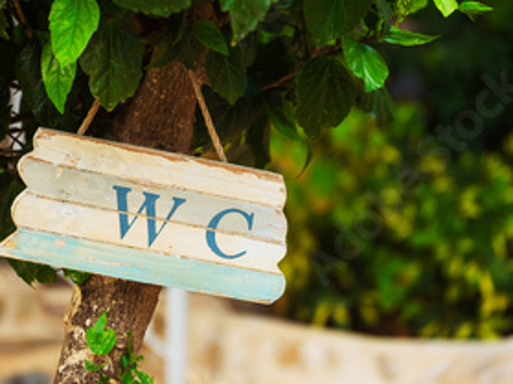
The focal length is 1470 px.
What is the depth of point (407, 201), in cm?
372.6
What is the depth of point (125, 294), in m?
1.312
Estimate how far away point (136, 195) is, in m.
1.258
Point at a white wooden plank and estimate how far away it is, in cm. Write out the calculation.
Location: (144, 265)
Edge pixels: (4, 243), (280, 291)
Span in pixels = sqrt((280 - 4)^2 + (291 - 243)^2) = 280 px
True span: about 23.7 cm
Depth = focal length * true span / span in pixels = 1470 * 23.7 / 280 = 124.4 cm
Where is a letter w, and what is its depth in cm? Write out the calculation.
Location: (142, 208)
Edge pixels: (116, 206), (170, 217)
Span in pixels = sqrt((170 - 116)^2 + (217 - 206)^2) = 55 px
True span: about 4.7 cm
Depth = focal length * true span / span in pixels = 1470 * 4.7 / 55 = 125.6 cm
